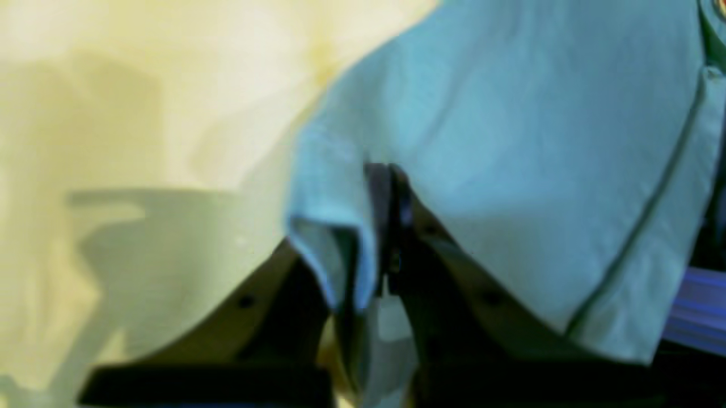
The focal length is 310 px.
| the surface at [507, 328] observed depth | 5.8 cm |
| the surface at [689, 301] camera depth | 27.5 cm |
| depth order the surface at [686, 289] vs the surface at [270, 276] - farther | The surface at [686, 289] |
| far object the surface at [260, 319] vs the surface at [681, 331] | The surface at [681, 331] |
